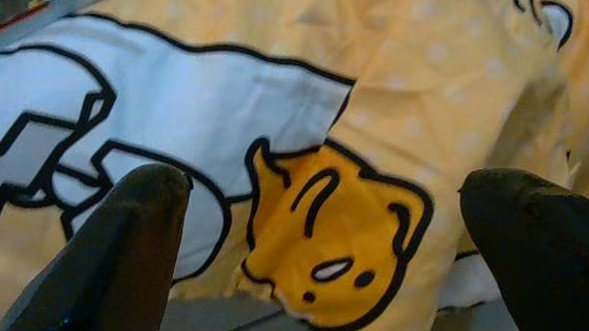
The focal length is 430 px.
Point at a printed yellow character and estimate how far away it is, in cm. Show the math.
Position in the image: (335, 227)
Edge pixels: (254, 199), (402, 278)
Size in the image = √((402 − 254)² + (278 − 199)²) = 168 px
True size ≈ 10.0 cm
Depth = focal length × true size ÷ size in the image = 430 × 10.0 ÷ 168 = 25.6 cm
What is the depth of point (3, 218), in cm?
22.7
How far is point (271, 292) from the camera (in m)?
0.287
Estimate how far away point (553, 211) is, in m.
0.073
